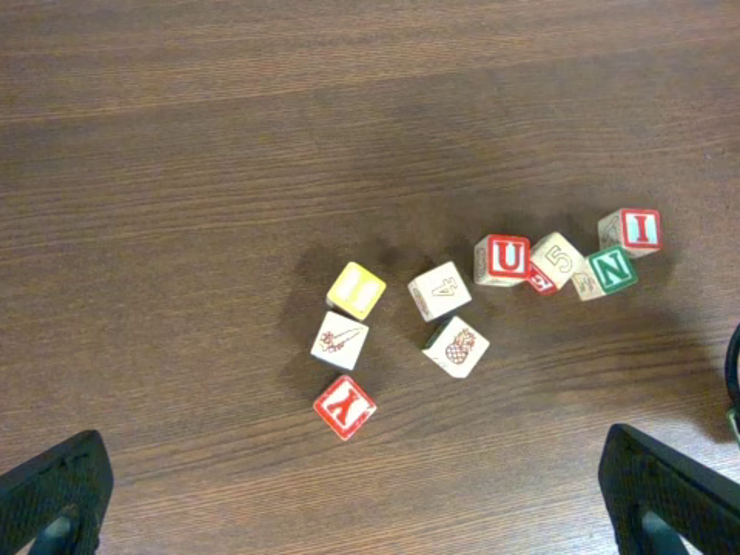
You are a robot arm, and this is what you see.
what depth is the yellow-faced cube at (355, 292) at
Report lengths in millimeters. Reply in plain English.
The camera sees the yellow-faced cube at (355, 292) at a depth of 337 mm.
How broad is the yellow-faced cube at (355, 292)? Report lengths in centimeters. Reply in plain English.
In reality, the yellow-faced cube at (355, 292) is 3.0 cm wide.
